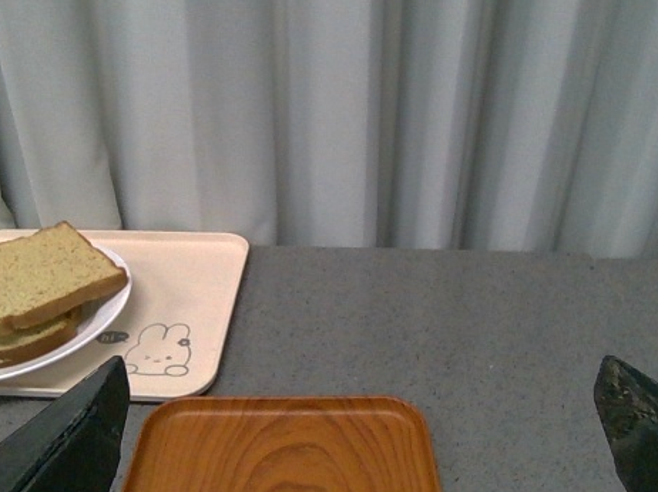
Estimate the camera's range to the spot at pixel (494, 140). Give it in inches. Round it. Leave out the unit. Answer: 25
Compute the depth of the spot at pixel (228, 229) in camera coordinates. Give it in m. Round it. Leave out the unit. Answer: 0.67
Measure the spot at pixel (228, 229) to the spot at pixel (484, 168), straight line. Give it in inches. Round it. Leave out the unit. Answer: 12
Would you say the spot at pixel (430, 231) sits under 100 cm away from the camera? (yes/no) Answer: Yes.
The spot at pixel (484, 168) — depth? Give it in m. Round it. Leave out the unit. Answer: 0.66
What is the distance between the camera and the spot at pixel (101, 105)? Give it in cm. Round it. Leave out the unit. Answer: 60
